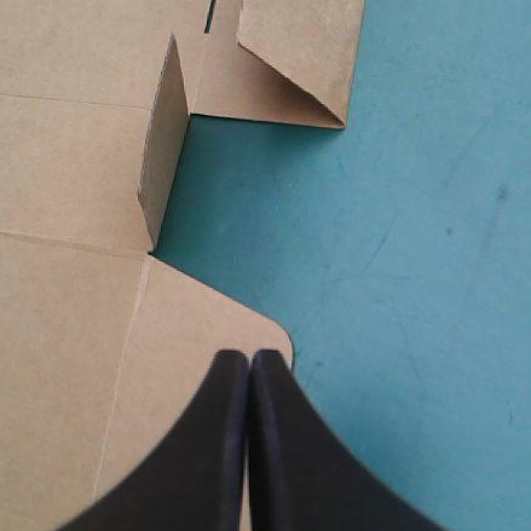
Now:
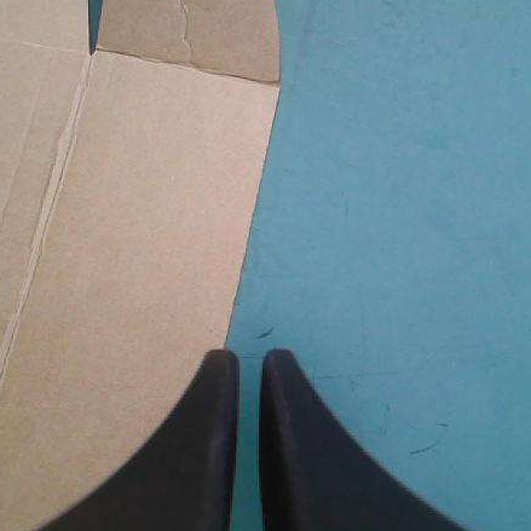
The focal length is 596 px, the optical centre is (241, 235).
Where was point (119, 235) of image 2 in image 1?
hidden
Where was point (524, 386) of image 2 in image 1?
out of view
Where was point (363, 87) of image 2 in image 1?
out of view
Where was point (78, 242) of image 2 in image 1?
hidden
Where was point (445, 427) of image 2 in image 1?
out of view
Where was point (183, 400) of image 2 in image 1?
on the gripper
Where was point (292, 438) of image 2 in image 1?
on the gripper
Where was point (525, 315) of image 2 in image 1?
out of view
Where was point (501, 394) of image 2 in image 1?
out of view
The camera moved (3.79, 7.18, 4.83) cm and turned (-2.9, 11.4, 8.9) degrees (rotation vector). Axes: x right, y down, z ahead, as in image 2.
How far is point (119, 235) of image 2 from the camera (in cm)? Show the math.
Match in image 1: hidden, so can't triangulate
Estimated depth ≈ 29.3 cm
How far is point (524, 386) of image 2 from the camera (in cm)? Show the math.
Match in image 1: out of view, so can't triangulate
Estimated depth ≈ 27.3 cm
